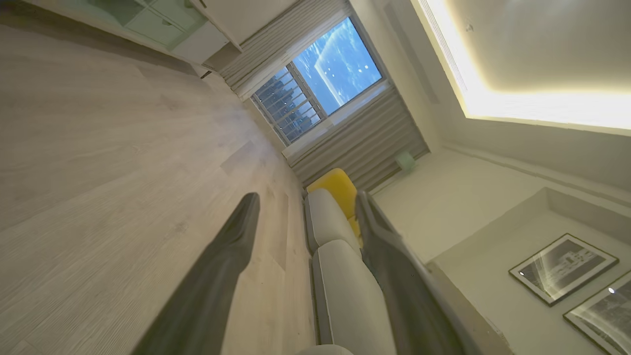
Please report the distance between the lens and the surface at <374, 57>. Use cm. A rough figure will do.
Approximately 375 centimeters.
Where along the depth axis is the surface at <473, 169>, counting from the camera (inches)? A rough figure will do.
Approximately 118 inches.
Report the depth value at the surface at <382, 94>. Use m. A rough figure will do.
Approximately 3.85 meters.
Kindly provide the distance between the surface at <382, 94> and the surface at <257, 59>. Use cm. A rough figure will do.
Approximately 197 centimeters.
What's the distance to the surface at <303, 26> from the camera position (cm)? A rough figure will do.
Approximately 335 centimeters.
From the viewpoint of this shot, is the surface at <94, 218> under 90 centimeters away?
Yes.
